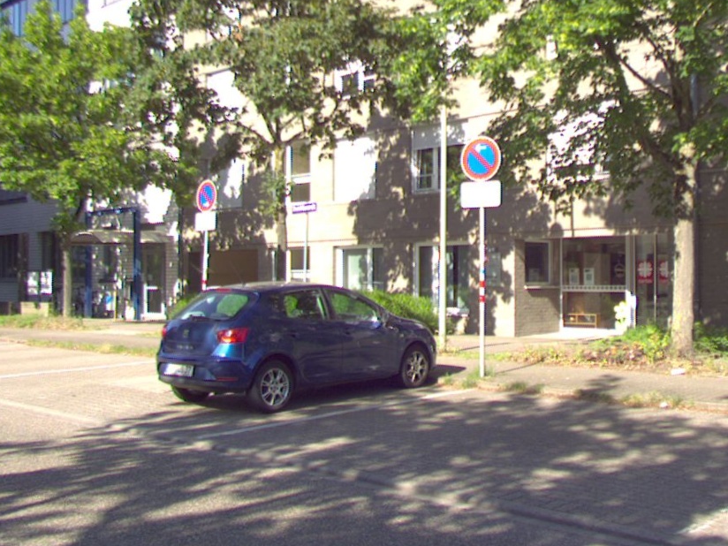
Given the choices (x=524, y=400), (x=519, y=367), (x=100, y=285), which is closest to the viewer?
(x=524, y=400)

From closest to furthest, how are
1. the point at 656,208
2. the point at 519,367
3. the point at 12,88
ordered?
1. the point at 519,367
2. the point at 656,208
3. the point at 12,88

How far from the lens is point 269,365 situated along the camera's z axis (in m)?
9.90

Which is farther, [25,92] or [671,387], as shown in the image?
[25,92]

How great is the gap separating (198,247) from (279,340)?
2108cm

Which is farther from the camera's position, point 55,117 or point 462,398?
point 55,117

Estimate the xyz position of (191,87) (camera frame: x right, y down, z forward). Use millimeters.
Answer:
(-3662, -3885, 19222)

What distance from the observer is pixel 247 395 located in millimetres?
9780

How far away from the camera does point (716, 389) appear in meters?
10.2

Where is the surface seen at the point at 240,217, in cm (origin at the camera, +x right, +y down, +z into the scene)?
(-390, -175, 2879)

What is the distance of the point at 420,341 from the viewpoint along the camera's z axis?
11.8m

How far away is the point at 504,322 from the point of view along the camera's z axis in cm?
2119

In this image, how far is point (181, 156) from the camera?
31212 millimetres

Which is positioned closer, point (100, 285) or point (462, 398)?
point (462, 398)

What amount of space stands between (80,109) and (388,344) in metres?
15.0

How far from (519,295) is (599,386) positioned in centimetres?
1028

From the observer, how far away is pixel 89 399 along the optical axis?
11.6 metres

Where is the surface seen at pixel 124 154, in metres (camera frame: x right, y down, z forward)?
(-6.66, -3.24, 25.23)

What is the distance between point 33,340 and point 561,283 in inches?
531

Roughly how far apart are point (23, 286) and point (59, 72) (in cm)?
2075

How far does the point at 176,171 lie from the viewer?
25876 millimetres

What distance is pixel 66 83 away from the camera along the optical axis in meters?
22.4

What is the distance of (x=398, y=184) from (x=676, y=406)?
14953 millimetres
